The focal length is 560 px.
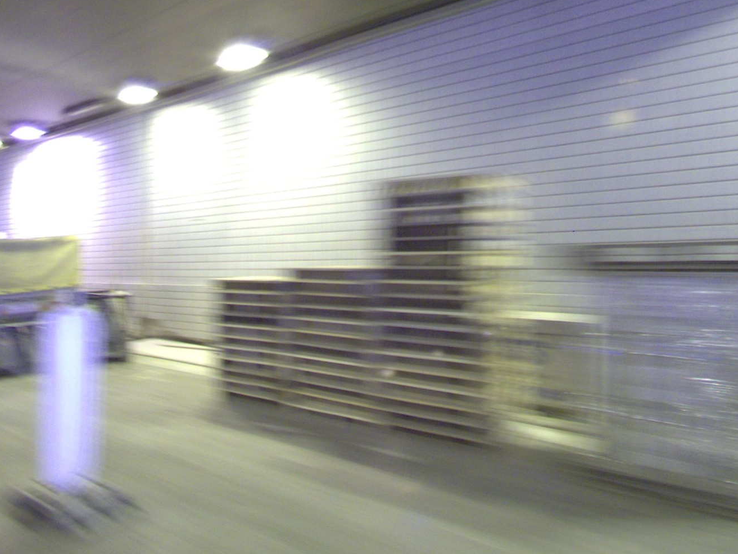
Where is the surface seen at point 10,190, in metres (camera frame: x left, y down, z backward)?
(8.96, -2.10, -13.15)

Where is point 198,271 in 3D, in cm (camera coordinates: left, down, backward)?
(288, -8, -923)

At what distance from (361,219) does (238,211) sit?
7.71 ft

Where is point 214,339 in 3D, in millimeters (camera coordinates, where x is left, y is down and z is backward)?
(2496, 987, -8917)

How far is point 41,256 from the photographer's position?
8673 millimetres

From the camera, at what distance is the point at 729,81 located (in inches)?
205

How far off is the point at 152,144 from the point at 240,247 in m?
3.03

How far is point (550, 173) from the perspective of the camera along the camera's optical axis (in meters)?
6.03

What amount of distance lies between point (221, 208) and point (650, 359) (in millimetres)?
6284

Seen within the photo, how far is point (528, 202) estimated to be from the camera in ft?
20.4

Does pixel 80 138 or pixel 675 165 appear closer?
pixel 675 165

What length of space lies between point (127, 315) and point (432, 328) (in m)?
5.66

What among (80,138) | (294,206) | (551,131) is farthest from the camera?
(80,138)

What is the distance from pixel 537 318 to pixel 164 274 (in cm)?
692

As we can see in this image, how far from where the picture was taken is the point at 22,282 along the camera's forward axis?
8339mm

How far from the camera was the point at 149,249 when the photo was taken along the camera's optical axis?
32.8ft

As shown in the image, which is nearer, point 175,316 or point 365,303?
point 365,303

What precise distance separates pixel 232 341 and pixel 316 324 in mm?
3577

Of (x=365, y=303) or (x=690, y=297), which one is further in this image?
(x=365, y=303)

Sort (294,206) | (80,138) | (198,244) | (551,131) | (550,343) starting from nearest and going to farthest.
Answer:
(550,343)
(551,131)
(294,206)
(198,244)
(80,138)

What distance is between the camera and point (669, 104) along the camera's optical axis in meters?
5.40

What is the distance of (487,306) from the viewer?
15.9 ft

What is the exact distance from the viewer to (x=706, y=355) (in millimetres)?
3583
